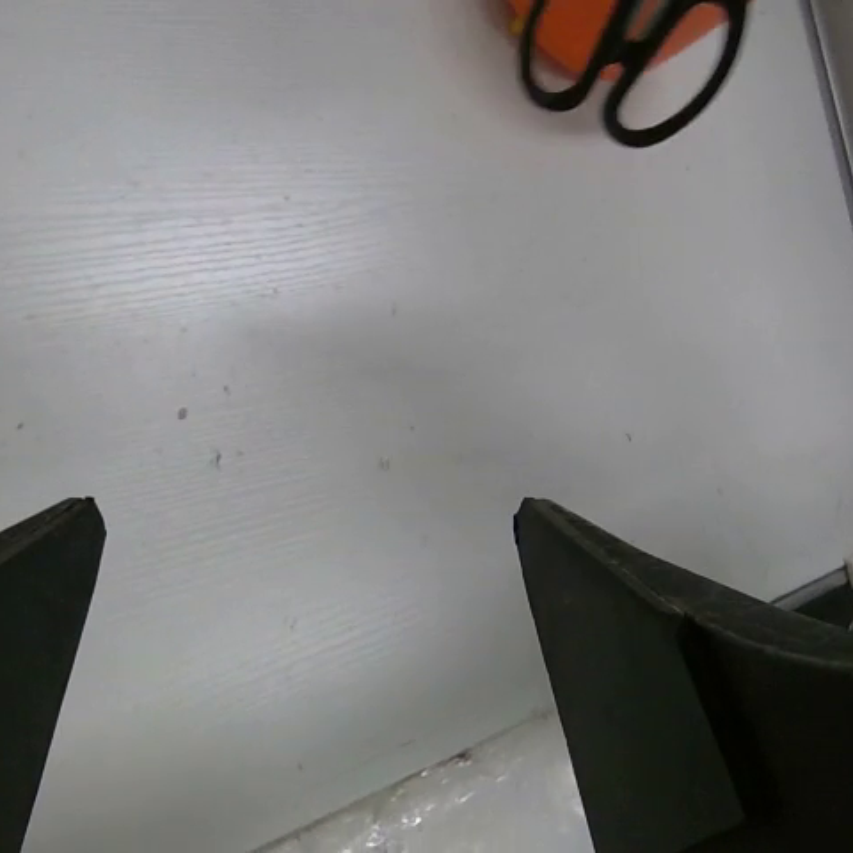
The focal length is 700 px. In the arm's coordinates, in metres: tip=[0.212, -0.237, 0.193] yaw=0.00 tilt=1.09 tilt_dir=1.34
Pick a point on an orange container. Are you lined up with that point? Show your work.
Orange container: pixel (557, 32)
Going straight down, the gripper lands at: (160, 531)
Gap right in the picture ≈ 0.213 m
Gap up in the picture ≈ 0.290 m
Picture right, in the arm's axes = (cos(yaw), sin(yaw)) = (cos(0.00), sin(0.00)) = (1.000, 0.000)
Picture up, in the arm's axes = (-sin(yaw), cos(yaw)) = (0.000, 1.000)
Move = gap right · picture right + gap up · picture up = 0.213 · (1.000, 0.000) + 0.290 · (0.000, 1.000) = (0.213, 0.290) m
New position = tip + move = (0.212, -0.237) + (0.213, 0.290) = (0.425, 0.053) m
Distance to move = √(0.213² + 0.290²) = 0.360 m
Lined up (within 0.02 m)? 0.360 ≥ 0.02, so no
